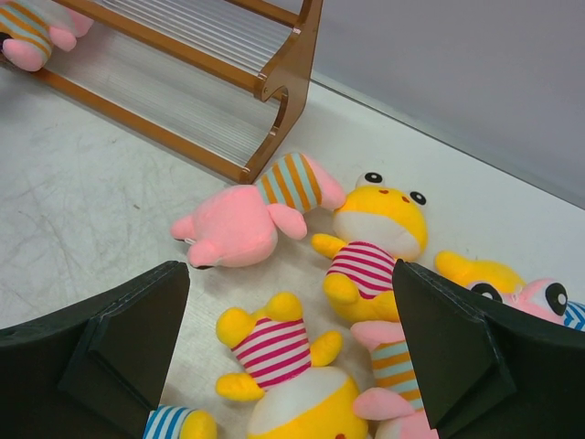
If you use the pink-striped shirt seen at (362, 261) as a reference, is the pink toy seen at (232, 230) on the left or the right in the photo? left
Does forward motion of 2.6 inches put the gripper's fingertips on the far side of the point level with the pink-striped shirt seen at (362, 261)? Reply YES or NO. NO
